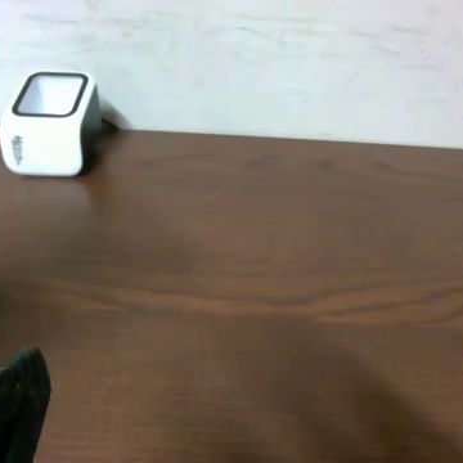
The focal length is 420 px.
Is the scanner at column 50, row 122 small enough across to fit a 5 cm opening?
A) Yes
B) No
B)

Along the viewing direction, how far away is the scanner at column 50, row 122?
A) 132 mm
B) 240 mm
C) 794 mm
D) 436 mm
D)

